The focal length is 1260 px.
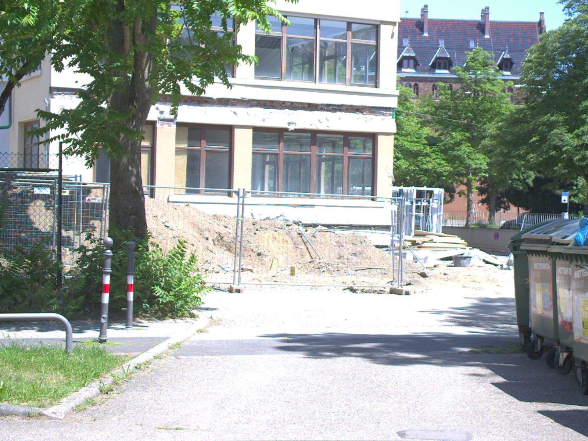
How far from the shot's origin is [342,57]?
52.3m

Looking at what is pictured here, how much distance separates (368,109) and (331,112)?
1.58 metres

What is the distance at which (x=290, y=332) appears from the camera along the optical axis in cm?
1689

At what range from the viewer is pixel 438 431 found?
353 inches

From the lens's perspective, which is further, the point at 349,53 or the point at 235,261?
the point at 349,53

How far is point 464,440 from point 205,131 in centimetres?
4173

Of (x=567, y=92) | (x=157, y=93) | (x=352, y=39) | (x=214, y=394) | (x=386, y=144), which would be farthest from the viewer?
(x=567, y=92)

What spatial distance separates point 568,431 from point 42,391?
408cm

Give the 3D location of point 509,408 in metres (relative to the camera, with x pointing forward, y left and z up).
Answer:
(10.26, -1.76, -1.52)

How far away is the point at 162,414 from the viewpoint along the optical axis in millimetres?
9500

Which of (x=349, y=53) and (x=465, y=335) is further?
(x=349, y=53)

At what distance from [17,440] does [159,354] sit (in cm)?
490

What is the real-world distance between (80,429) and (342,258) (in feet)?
86.2

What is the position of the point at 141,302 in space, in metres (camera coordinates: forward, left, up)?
(15.01, 1.82, -0.97)

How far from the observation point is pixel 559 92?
183ft

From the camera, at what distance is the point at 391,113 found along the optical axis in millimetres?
47536

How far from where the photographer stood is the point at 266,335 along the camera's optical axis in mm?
16234

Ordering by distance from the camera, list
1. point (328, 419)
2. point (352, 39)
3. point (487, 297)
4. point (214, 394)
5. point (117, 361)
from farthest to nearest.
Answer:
point (352, 39), point (487, 297), point (117, 361), point (214, 394), point (328, 419)

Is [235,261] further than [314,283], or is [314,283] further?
[235,261]

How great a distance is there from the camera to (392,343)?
1568 centimetres

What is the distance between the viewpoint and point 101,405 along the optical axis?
957 cm

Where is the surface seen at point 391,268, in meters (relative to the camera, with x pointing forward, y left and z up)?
(35.10, -2.71, -1.32)

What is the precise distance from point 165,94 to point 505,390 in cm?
675
